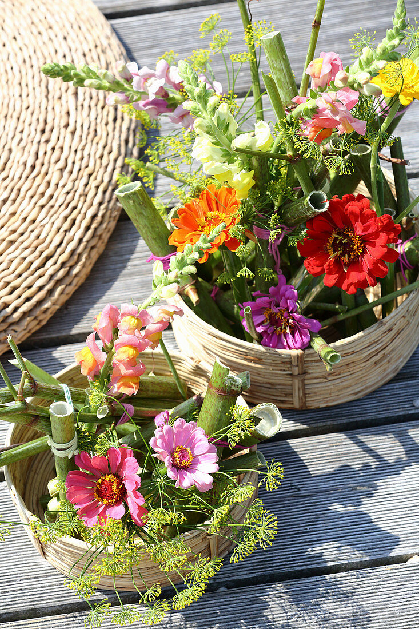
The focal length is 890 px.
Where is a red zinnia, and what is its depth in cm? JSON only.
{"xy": [349, 243], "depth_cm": 77.8}
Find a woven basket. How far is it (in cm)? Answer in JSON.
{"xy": [72, 548], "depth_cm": 77.0}
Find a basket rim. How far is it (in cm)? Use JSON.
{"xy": [308, 350], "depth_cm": 84.2}
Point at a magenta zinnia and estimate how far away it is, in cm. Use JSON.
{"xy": [106, 486], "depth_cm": 74.4}
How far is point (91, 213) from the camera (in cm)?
108.5
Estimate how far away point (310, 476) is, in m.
0.933
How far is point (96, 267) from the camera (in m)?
1.107
